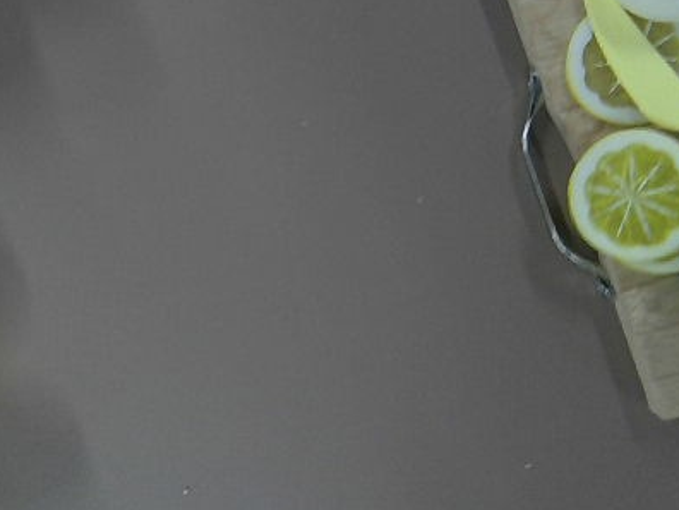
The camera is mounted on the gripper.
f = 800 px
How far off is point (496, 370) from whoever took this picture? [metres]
0.395

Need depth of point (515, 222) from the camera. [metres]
0.388

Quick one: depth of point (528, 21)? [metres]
0.367

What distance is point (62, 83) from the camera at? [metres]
0.395

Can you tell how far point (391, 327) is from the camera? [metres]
0.396

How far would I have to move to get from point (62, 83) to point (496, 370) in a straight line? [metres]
0.259

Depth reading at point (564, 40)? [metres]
0.366

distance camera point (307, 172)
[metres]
0.392

